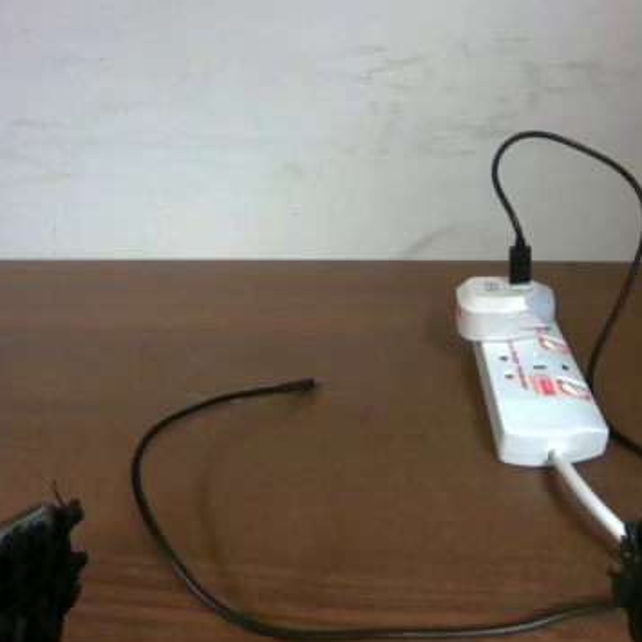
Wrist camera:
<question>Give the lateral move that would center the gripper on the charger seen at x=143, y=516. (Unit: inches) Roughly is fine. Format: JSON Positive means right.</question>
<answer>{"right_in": -5}</answer>
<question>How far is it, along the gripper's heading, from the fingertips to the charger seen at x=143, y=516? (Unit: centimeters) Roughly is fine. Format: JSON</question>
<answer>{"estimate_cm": 17}</answer>
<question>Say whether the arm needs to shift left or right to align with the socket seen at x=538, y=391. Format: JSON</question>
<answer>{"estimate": "right"}</answer>
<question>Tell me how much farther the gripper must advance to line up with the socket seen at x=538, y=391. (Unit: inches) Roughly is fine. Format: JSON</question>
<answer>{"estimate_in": 10}</answer>
